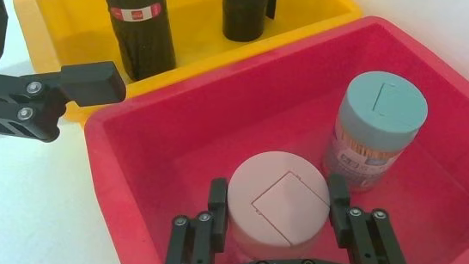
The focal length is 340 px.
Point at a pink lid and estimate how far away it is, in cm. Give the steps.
Pixel: (278, 198)
Edges: (228, 205), (328, 205)
Span in the image = 328 - 228 = 100 px
Real span ~ 4.7 cm
Depth = focal length * real span / span in the image = 340 * 4.7 / 100 = 16.0 cm
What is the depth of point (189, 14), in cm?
36.2
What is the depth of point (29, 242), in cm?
21.3
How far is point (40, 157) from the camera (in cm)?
24.7
